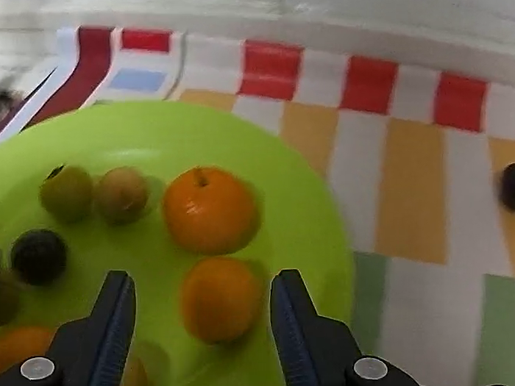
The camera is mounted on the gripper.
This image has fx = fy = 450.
1. Looking at a transparency of this image from its reverse side, is the dull yellow-green fruit at pixel <123, 191> to the left or right?
Right
2. Compared with the orange at pixel <210, 212>, which side edge of the frame is the dull yellow-green fruit at pixel <123, 191> farther from, left or right?
Right
